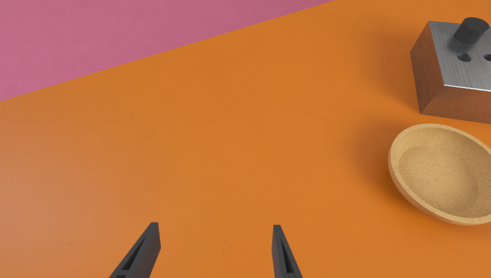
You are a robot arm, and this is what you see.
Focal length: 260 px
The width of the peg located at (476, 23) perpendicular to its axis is 2.1 centimeters.
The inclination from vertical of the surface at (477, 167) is 44°.
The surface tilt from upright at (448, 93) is 0°.
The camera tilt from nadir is 33°.
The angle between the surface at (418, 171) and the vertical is 90°.
